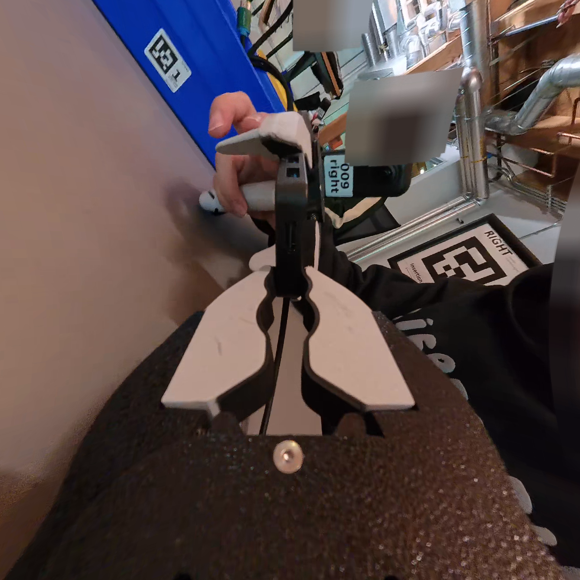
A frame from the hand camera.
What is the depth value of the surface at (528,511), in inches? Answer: About 9.2 in
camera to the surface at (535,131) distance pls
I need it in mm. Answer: About 2700 mm
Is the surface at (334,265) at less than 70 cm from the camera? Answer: Yes
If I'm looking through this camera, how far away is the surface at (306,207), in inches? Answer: About 4.1 in
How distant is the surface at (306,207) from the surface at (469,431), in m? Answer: About 0.089 m
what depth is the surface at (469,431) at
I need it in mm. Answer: About 57 mm
